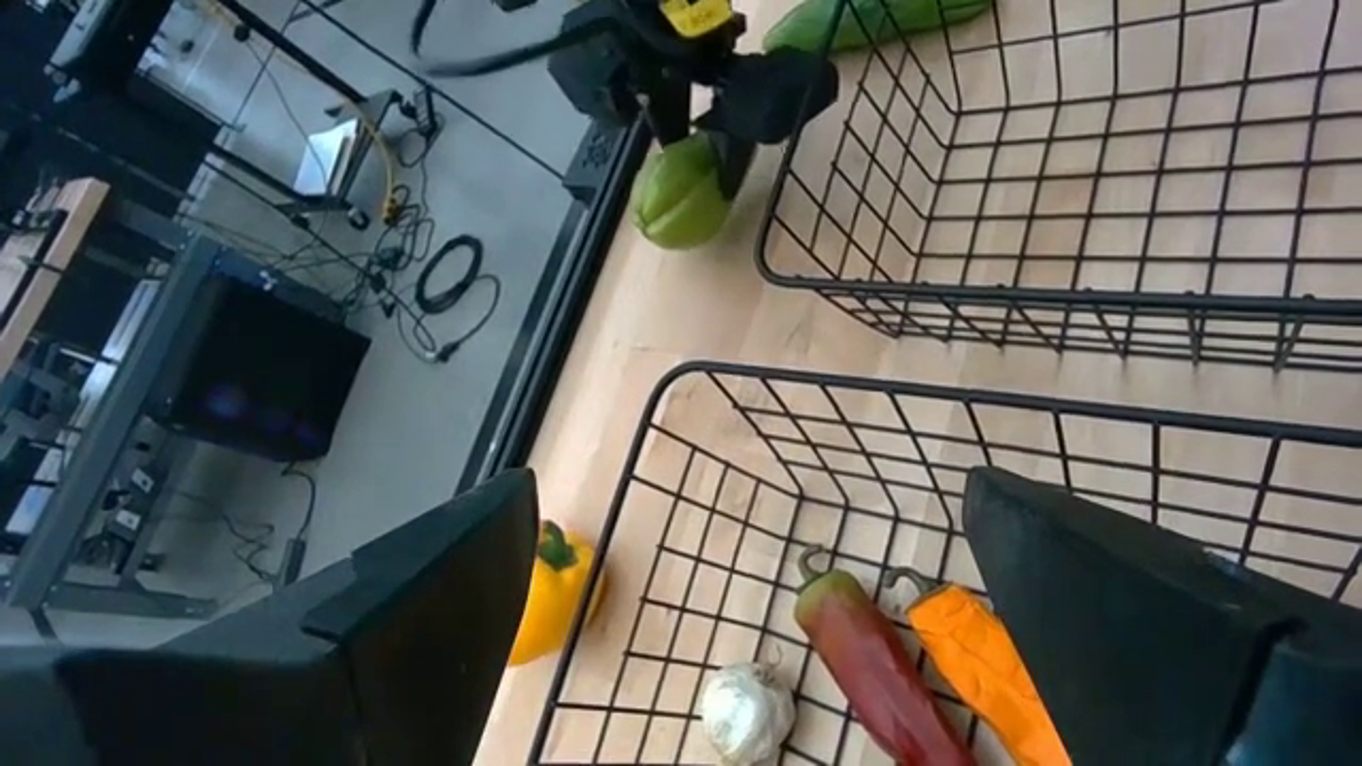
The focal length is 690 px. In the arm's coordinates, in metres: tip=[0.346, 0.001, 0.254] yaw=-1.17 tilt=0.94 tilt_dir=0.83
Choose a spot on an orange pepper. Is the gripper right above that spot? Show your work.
Orange pepper: pixel (984, 664)
Spot straight below the gripper: (987, 653)
Gap right in the picture: about -0.002 m
Gap up in the picture: about -0.003 m
Picture right, in the arm's axes = (cos(yaw), sin(yaw)) = (cos(-1.17), sin(-1.17)) = (0.390, -0.921)
Picture up, in the arm's axes = (-sin(yaw), cos(yaw)) = (0.921, 0.390)
Move = gap right * picture right + gap up * picture up = -0.002 * (0.390, -0.921) + (-0.003) * (0.921, 0.390) = (-0.004, 0.001) m
Goal = tip + move = (0.346, 0.001) + (-0.004, 0.001) = (0.342, 0.002) m
Length of the move = sqrt((-0.004)^2 + 0.001^2) = 0.004 m
Lined up (within 0.02 m)? 0.004 < 0.02, so yes
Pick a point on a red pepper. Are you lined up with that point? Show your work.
Red pepper: pixel (884, 660)
Spot straight below the gripper: (987, 653)
Gap right in the picture: about -0.044 m
Gap up in the picture: about 0.000 m
Picture right, in the arm's axes = (cos(yaw), sin(yaw)) = (cos(-1.17), sin(-1.17)) = (0.390, -0.921)
Picture up, in the arm's axes = (-sin(yaw), cos(yaw)) = (0.921, 0.390)
Move = gap right * picture right + gap up * picture up = -0.044 * (0.390, -0.921) + 0.000 * (0.921, 0.390) = (-0.017, 0.041) m
Goal = tip + move = (0.346, 0.001) + (-0.017, 0.041) = (0.329, 0.042) m
Length of the move = sqrt((-0.017)^2 + 0.041^2) = 0.044 m
Lined up (within 0.02 m)? 0.044 >= 0.02, so no
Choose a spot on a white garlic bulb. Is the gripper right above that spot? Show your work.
White garlic bulb: pixel (743, 713)
Spot straight below the gripper: (987, 653)
Gap right in the picture: about -0.114 m
Gap up in the picture: about -0.019 m
Picture right, in the arm's axes = (cos(yaw), sin(yaw)) = (cos(-1.17), sin(-1.17)) = (0.390, -0.921)
Picture up, in the arm's axes = (-sin(yaw), cos(yaw)) = (0.921, 0.390)
Move = gap right * picture right + gap up * picture up = -0.114 * (0.390, -0.921) + (-0.019) * (0.921, 0.390) = (-0.062, 0.098) m
Goal = tip + move = (0.346, 0.001) + (-0.062, 0.098) = (0.284, 0.099) m
Length of the move = sqrt((-0.062)^2 + 0.098^2) = 0.116 m
Lined up (within 0.02 m)? 0.116 >= 0.02, so no
